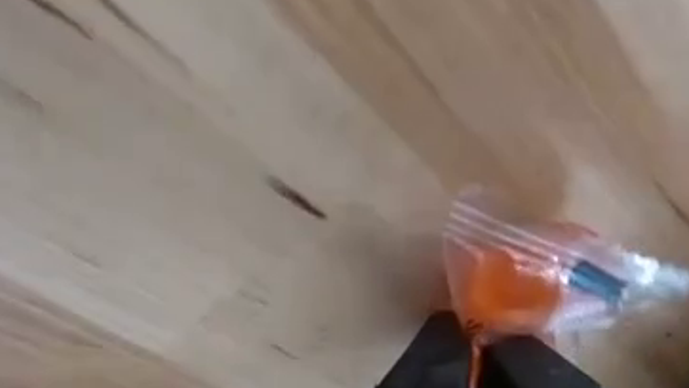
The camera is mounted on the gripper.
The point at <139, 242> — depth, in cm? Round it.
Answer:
approximately 10 cm
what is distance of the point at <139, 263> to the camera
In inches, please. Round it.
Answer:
approximately 4 in
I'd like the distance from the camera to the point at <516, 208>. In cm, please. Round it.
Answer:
approximately 10 cm
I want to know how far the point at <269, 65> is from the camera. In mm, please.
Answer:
approximately 83 mm
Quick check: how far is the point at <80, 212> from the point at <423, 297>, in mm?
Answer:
approximately 56 mm
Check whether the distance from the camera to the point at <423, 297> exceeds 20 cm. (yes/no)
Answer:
no
